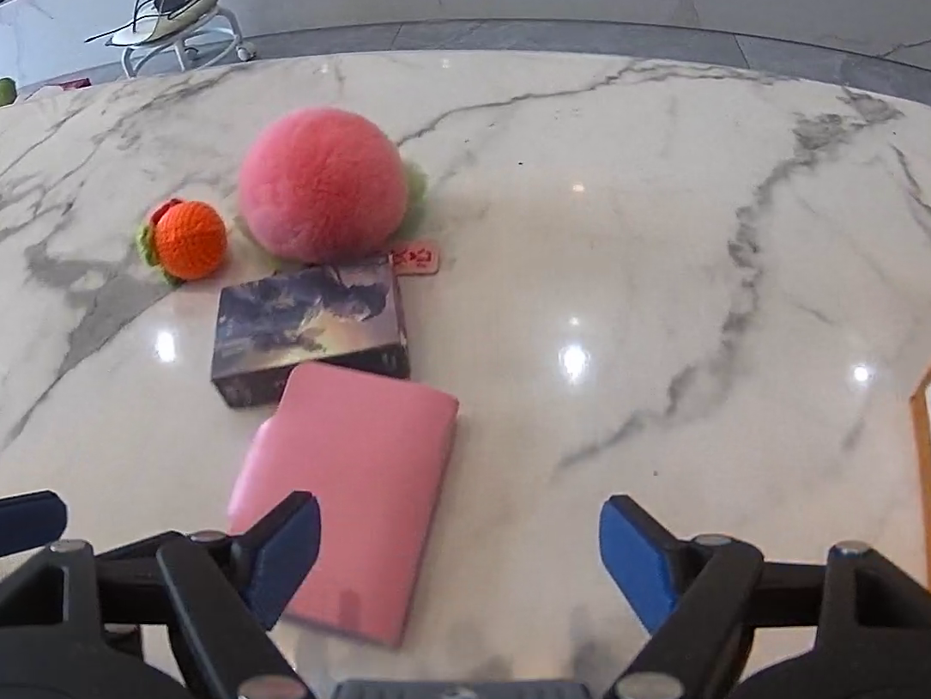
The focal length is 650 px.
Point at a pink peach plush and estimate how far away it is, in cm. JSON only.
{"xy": [323, 184], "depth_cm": 27.6}
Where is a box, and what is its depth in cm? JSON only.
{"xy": [337, 315], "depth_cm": 27.8}
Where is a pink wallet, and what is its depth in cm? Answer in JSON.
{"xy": [356, 440], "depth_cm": 24.3}
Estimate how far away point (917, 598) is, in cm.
6.7
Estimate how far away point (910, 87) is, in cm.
114.7
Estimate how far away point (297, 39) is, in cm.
140.8
